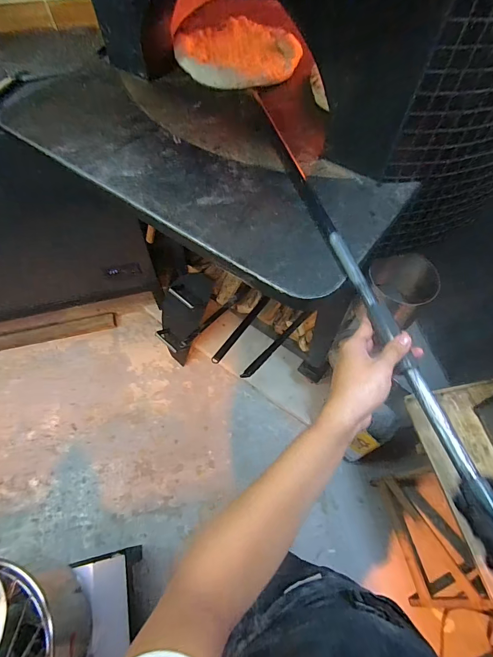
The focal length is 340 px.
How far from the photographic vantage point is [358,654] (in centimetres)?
32.4

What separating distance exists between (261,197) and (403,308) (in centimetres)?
47.8

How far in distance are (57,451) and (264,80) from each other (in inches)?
61.27

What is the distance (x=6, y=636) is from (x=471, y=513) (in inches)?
35.37

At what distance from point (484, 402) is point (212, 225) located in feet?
2.760

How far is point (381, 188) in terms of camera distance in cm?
60.7

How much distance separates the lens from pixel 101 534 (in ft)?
4.365

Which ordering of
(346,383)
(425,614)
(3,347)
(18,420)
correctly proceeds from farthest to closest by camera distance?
(3,347) > (18,420) > (425,614) > (346,383)

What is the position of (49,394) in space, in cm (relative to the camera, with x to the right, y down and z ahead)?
(-92.5, 31.0, 161.6)

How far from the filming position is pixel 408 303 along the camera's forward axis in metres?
0.865

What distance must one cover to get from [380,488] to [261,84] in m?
1.414

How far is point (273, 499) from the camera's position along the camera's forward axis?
36.8cm

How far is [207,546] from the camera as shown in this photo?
35.5cm

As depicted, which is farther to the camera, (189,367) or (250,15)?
(189,367)

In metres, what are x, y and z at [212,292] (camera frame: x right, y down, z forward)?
(-0.144, -0.154, 1.468)

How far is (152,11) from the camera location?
702mm

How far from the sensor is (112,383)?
1655mm

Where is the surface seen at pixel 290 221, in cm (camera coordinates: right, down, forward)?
(7.3, -17.8, 57.0)

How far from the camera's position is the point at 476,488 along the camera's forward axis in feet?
1.162

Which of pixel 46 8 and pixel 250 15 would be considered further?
pixel 46 8

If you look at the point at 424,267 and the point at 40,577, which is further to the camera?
the point at 40,577

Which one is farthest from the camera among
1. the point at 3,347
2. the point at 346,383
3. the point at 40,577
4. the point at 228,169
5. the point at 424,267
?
the point at 3,347

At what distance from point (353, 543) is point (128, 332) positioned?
4.482ft
